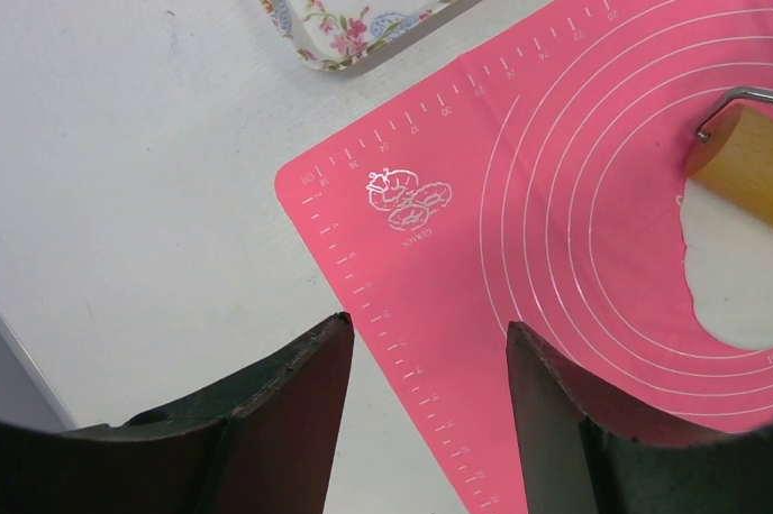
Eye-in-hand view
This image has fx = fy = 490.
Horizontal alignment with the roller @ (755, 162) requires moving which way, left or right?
Right.
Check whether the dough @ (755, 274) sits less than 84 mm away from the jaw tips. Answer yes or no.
No
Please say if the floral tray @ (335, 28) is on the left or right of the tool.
Left for the floral tray @ (335, 28).
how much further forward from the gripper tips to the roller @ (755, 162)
96 mm forward.
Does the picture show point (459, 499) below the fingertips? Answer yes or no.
Yes.
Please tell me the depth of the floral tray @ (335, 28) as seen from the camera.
253 mm.
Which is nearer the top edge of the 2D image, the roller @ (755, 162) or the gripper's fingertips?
The roller @ (755, 162) is closer to the top edge than the gripper's fingertips.
